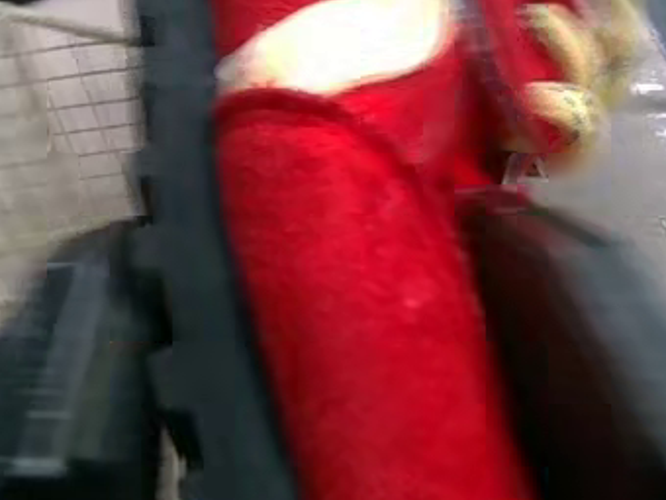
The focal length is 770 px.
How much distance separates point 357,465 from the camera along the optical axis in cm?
6.0

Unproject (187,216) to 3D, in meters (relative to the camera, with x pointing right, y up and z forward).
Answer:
(-0.013, 0.003, 0.069)

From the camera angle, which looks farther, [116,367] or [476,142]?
[476,142]

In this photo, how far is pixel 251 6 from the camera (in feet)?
0.25

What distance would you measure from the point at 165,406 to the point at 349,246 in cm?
2.0

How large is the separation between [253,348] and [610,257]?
3.4 cm

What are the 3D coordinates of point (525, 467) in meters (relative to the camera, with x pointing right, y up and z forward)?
(0.017, -0.019, 0.073)

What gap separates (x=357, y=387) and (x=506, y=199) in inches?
1.45

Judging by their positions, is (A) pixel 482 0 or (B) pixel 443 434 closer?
(B) pixel 443 434

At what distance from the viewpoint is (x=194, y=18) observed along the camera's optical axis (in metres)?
0.08

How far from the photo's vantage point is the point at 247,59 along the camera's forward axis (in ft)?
0.24

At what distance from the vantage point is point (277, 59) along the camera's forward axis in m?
0.07

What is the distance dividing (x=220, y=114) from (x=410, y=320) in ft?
0.08

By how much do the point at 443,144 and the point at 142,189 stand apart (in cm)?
3.2

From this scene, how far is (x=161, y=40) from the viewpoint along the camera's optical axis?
0.259 ft

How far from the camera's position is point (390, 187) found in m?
0.07

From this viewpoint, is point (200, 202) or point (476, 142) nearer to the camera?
point (200, 202)

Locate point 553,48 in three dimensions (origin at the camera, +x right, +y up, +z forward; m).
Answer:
(0.029, 0.027, 0.104)

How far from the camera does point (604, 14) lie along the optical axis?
4.78 inches

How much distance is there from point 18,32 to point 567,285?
0.18 meters

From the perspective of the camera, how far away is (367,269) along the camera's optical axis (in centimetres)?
6.5
